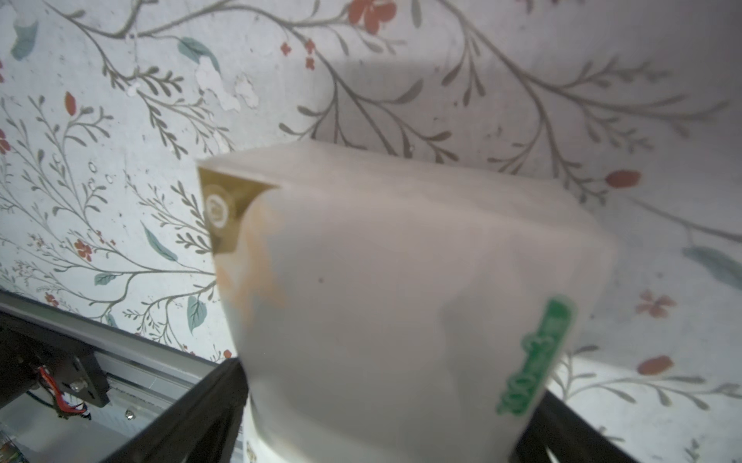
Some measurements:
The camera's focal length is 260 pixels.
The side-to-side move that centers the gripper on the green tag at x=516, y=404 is 1.4 in to the right.
